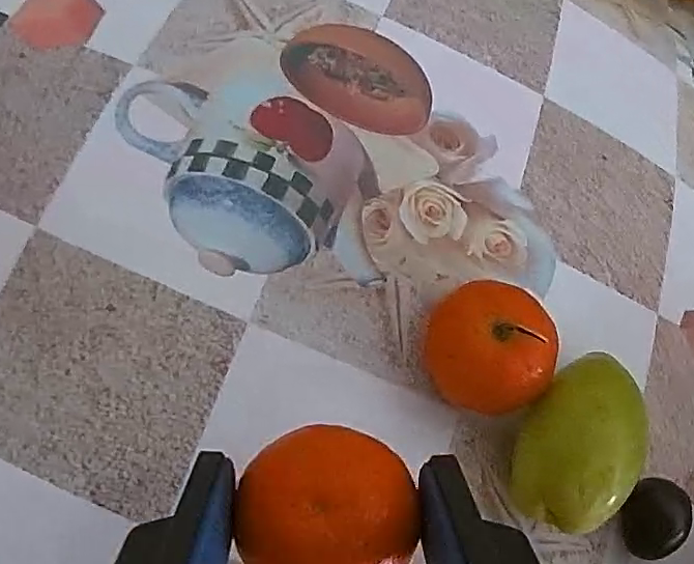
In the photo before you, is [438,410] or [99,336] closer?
[99,336]

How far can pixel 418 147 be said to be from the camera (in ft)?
0.674

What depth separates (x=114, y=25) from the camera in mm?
189

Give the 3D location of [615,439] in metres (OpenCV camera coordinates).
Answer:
(0.072, 0.041, 0.155)

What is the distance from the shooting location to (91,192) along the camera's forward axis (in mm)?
171

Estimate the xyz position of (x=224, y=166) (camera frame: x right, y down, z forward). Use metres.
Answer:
(-0.036, -0.034, 0.184)

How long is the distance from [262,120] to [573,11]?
15.4 centimetres

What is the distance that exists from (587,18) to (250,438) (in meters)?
0.223

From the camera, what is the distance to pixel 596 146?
0.226 metres

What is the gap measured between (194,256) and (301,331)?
3.7 cm

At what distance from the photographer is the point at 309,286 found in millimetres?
181

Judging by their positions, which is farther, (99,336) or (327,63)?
(327,63)

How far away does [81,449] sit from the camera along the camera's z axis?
149mm

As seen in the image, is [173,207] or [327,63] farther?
[327,63]

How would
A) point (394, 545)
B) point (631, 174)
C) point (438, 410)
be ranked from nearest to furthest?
point (394, 545), point (438, 410), point (631, 174)

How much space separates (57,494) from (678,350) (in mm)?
210

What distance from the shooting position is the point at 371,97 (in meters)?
0.206

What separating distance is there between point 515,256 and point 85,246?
13.3 cm

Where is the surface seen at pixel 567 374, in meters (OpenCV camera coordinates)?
(0.062, 0.025, 0.169)

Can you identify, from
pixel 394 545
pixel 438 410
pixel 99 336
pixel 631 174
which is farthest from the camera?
pixel 631 174

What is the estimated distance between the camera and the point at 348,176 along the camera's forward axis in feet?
0.638

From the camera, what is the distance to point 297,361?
17.3 centimetres

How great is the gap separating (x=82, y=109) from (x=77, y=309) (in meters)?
0.063
